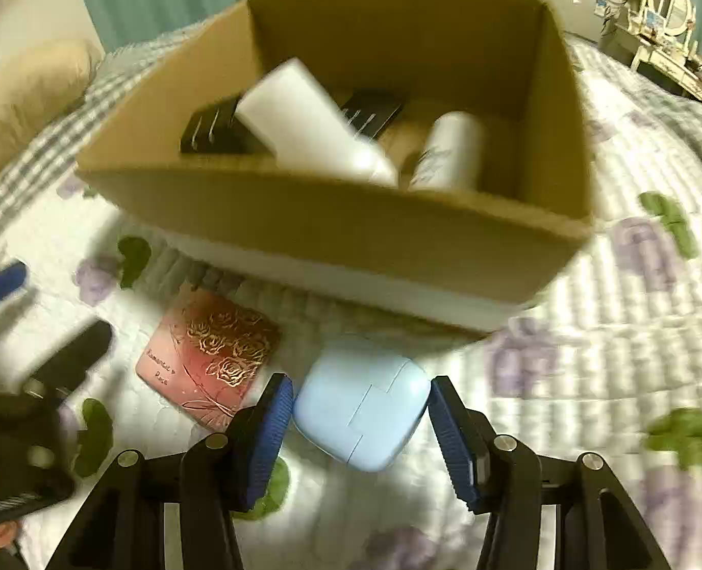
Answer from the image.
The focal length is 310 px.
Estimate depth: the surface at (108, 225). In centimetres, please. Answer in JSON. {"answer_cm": 19}
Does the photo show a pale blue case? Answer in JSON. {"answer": true}
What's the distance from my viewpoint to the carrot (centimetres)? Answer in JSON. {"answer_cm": null}
